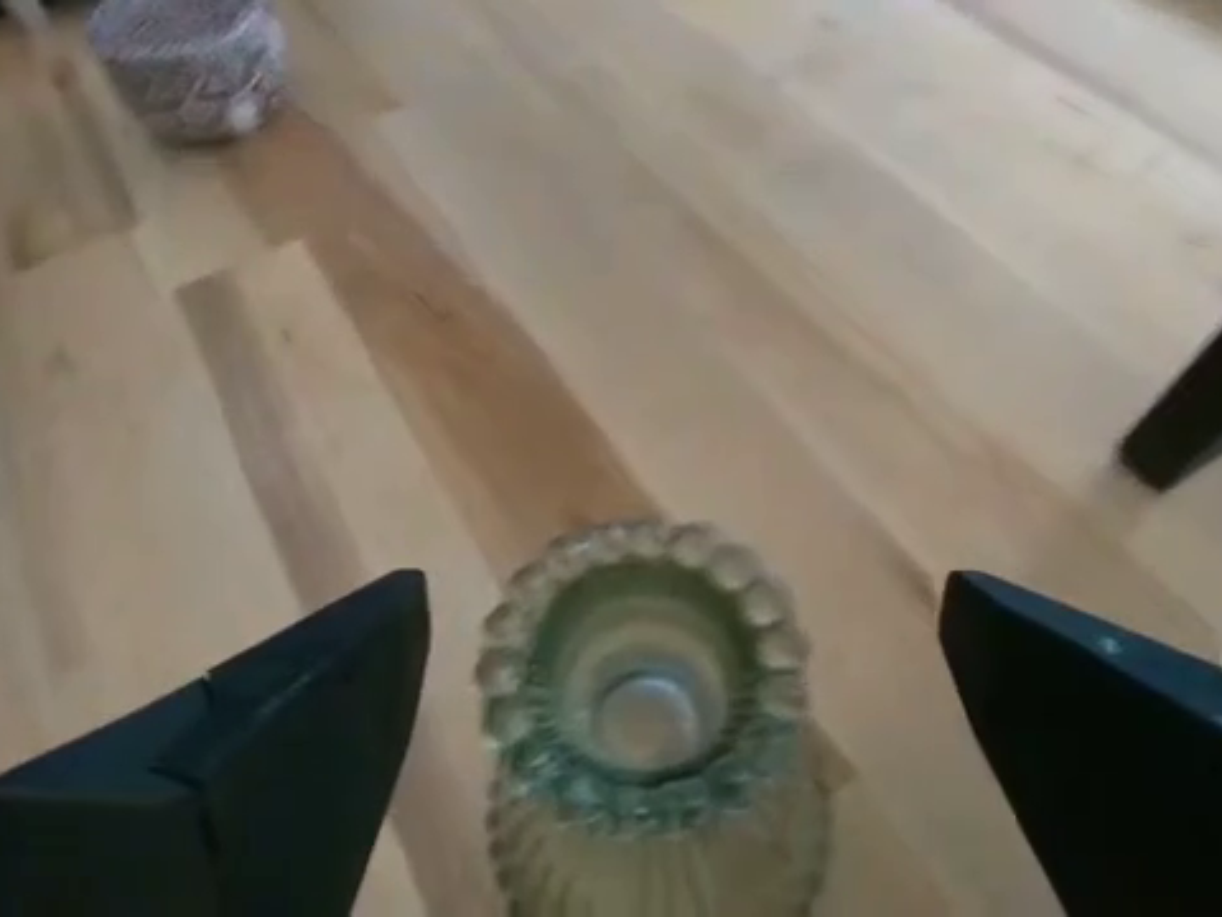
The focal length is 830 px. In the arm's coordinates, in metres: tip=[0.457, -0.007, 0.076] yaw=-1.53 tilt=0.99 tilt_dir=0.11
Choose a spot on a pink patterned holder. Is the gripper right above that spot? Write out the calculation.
Pink patterned holder: pixel (192, 52)
Spot straight below the gripper: (716, 769)
Error right in the image ~ -0.161 m
Error up in the image ~ 0.227 m
Image right, in the arm's axes = (cos(yaw), sin(yaw)) = (cos(-1.53), sin(-1.53)) = (0.041, -0.999)
Image up, in the arm's axes = (-sin(yaw), cos(yaw)) = (0.999, 0.041)
Move = error right * image right + error up * image up = -0.161 * (0.041, -0.999) + 0.227 * (0.999, 0.041) = (0.220, 0.170) m
New position = tip + move = (0.457, -0.007) + (0.220, 0.170) = (0.677, 0.163) m
Distance to move = sqrt(0.220**2 + 0.170**2) = 0.278 m
Lined up (within 0.02 m)? 0.278 >= 0.02, so no
